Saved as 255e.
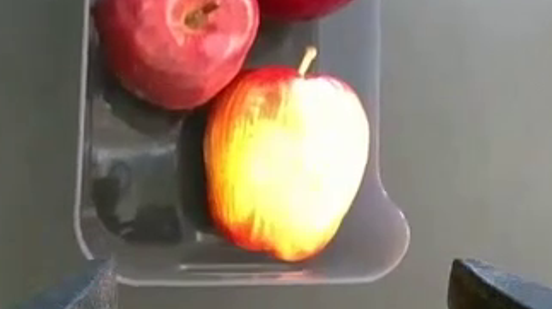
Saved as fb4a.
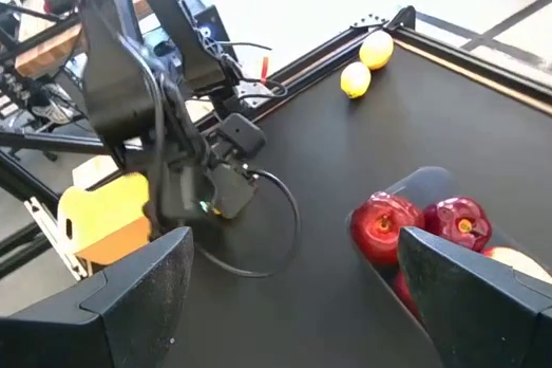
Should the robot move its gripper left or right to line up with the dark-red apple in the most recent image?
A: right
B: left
A
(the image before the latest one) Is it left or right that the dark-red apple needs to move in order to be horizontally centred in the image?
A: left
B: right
B
